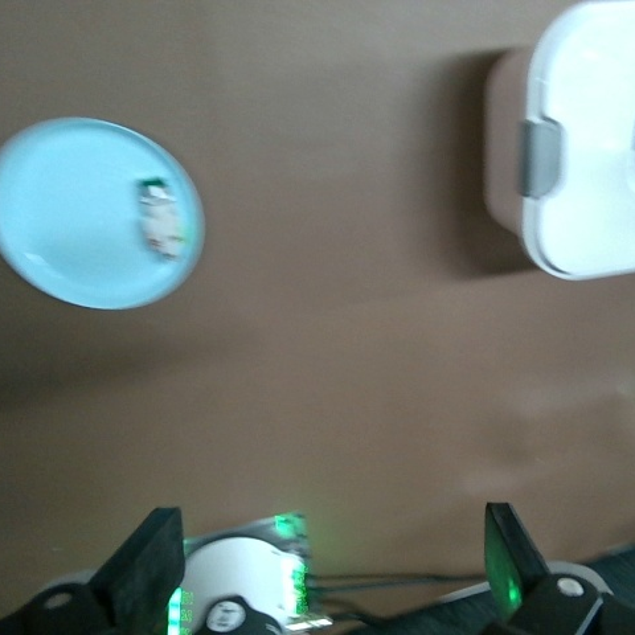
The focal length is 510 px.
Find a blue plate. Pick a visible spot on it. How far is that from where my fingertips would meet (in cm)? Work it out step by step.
Where the fingertips would meet: pixel (337, 516), depth ≈ 16.4 cm
Blue plate: pixel (61, 192), depth ≈ 49.1 cm
Forward = object depth - fingertip depth = 49.1 - 16.4 = 32.7 cm
Right of the fingertips ≈ -28.7 cm
Down from the fingertips ≈ -18.9 cm
Straight-line distance = √(forward² + right² + down²) = √(32.7² + (-28.7)² + (-18.9)²) = 47.4 cm
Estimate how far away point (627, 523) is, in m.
0.91
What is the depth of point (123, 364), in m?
0.57
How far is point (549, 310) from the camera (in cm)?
69.5
